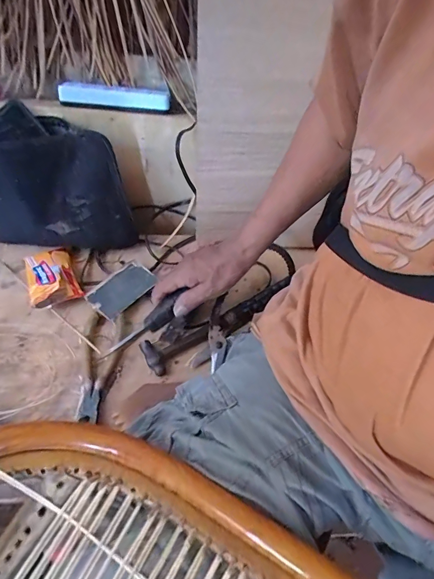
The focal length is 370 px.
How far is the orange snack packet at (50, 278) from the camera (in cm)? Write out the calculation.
Opposite edges: (44, 251), (58, 304)
Real size parallel to the image plane ≈ 8.1 cm
Apparent size = √((58 - 44)² + (304 - 251)²) = 55 px
Distance from the camera = focal length · real size / apparent size = 370 · 8.1 / 55 = 54.5 cm
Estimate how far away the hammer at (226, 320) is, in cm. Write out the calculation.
Opposite edges: (142, 351), (289, 283)
Real size parallel to the image plane ≈ 23.6 cm
Apparent size = √((289 - 142)² + (351 - 283)²) = 162 px
Distance from the camera = focal length · real size / apparent size = 370 · 23.6 / 162 = 53.9 cm
